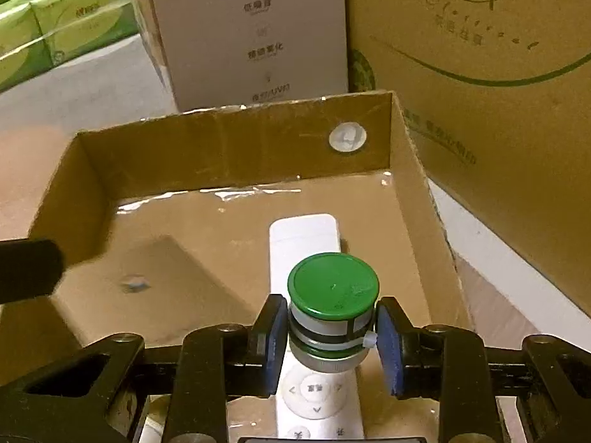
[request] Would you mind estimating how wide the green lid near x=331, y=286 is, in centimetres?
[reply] 2.6 centimetres
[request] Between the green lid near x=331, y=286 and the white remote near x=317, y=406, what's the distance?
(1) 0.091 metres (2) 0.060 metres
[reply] (1)
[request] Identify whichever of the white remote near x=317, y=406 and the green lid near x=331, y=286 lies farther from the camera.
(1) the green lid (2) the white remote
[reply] (2)
